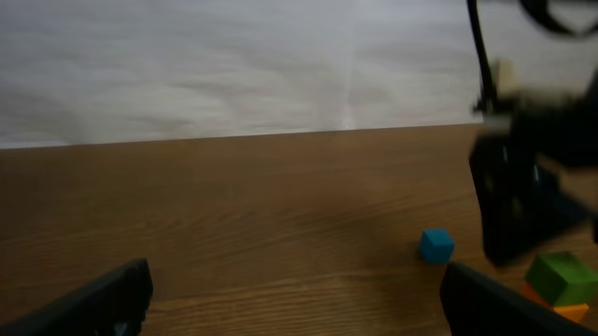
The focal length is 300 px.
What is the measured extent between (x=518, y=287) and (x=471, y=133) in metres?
0.46

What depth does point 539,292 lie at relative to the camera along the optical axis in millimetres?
227

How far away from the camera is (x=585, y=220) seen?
0.499 ft

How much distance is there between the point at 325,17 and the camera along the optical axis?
0.56 metres

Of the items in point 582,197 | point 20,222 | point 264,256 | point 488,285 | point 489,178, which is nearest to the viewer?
point 488,285

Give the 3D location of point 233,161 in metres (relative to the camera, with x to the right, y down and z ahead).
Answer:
(-0.106, -0.012, 0.544)

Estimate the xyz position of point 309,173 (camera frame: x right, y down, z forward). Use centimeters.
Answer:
(2.9, 0.8, 51.4)

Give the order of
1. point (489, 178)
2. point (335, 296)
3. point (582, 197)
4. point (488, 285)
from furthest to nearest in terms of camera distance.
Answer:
point (582, 197) > point (335, 296) > point (489, 178) > point (488, 285)

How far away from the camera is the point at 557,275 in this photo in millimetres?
214

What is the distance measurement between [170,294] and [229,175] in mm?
232

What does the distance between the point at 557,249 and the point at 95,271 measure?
53.9cm

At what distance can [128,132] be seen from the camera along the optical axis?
58.9 cm

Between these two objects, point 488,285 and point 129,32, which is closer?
point 488,285

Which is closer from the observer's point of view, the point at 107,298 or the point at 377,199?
the point at 107,298

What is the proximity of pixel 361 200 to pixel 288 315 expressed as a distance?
8.56 inches

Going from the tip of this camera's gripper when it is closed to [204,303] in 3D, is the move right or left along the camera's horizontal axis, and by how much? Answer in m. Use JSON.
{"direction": "left", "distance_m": 0.085}

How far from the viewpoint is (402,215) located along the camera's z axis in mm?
421

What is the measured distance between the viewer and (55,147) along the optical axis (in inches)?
22.56

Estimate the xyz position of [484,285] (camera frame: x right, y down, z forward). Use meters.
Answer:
(0.049, 0.030, 0.076)

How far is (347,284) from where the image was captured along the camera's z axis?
0.32m

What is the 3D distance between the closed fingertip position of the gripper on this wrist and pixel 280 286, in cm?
23.1

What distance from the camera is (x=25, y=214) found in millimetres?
400

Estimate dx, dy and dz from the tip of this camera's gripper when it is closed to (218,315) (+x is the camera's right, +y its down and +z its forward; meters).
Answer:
(-0.069, 0.101, 0.184)

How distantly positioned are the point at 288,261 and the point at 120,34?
46.8cm

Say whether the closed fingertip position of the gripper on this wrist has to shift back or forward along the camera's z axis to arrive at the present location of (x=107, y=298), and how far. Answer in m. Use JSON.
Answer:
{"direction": "back", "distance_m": 0.018}

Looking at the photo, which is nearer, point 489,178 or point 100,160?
point 489,178

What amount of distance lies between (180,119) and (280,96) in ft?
0.67
